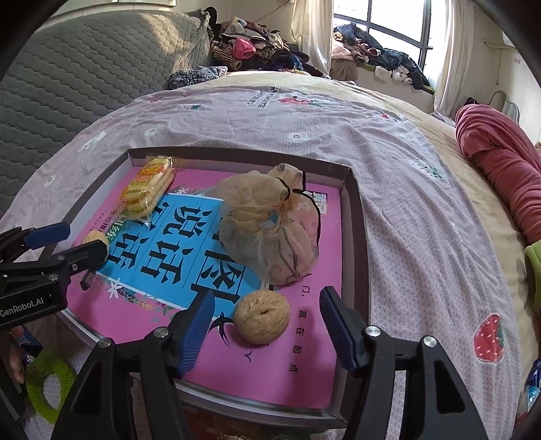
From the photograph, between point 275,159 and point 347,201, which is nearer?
point 347,201

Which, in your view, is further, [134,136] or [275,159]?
[134,136]

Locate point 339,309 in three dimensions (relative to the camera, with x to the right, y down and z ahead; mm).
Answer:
(33, 34, 89)

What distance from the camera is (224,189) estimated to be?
0.16 m

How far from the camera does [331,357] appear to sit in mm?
114

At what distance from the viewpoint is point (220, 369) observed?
10.9 centimetres

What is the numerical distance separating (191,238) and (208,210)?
0.04 m

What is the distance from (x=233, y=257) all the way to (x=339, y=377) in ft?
0.37

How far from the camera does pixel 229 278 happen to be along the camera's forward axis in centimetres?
15.2

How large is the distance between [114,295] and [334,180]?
243 millimetres

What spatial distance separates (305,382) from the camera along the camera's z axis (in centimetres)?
10.4

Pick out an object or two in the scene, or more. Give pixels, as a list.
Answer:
- mesh bag (271, 230)

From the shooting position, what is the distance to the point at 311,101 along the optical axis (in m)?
0.46

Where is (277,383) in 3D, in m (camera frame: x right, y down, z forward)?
(0.005, 0.090, 0.105)

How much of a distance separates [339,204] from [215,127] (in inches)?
9.74

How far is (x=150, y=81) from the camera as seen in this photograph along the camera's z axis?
2.143 ft

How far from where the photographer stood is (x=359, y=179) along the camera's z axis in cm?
23.5

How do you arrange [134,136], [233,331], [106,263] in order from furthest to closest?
[134,136] > [106,263] > [233,331]
